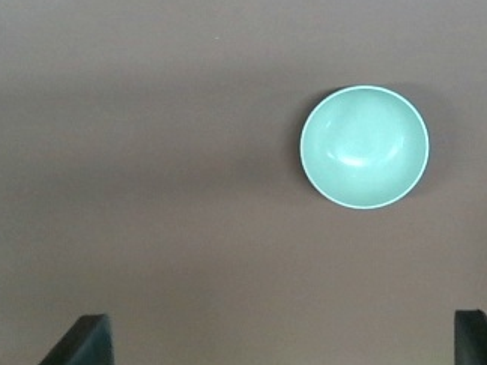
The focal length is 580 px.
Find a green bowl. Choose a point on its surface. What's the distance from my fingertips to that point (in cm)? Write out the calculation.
Where the fingertips would meet: at (285, 319), depth: about 16.4 cm
Green bowl: at (366, 146), depth: about 66.0 cm
Forward = object depth - fingertip depth = 66.0 - 16.4 = 49.6 cm
Right of the fingertips: about 5.8 cm
Down from the fingertips: about -1.6 cm
Straight-line distance = sqrt(forward^2 + right^2 + down^2) = sqrt(49.6^2 + 5.8^2 + (-1.6)^2) = 50.0 cm
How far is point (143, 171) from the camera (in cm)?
67.8
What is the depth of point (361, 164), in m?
0.664
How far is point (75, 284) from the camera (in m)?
0.715
